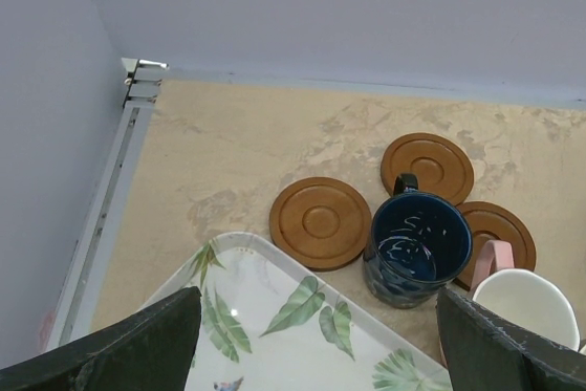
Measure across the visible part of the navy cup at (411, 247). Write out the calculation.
Actual size: about 11.1 cm
Edge pixels: (374, 294), (447, 202)
Apparent size = sqrt((447 - 374)^2 + (294 - 202)^2) = 117 px
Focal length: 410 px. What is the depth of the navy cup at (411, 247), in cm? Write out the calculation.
Distance from the camera = focal length * actual size / apparent size = 410 * 11.1 / 117 = 38.9 cm
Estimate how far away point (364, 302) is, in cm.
40.9
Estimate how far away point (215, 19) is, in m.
0.493
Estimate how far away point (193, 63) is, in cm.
54.8
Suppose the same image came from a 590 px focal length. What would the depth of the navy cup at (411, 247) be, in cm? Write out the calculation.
Distance from the camera = focal length * actual size / apparent size = 590 * 11.1 / 117 = 56.0 cm
